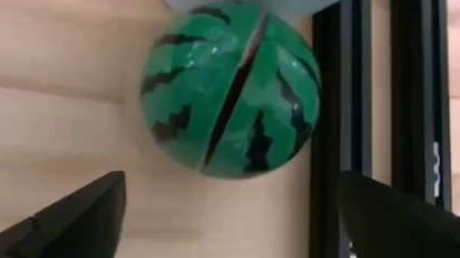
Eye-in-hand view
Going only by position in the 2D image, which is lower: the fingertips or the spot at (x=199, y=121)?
the fingertips
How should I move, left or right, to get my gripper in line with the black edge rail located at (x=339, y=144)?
right
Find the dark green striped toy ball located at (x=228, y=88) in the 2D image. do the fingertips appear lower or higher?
lower
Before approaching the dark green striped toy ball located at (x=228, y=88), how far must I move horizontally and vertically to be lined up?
left 0.1 in, up 1.1 in
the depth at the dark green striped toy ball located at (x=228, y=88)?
4.1 in
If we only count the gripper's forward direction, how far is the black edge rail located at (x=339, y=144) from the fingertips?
2.0 in
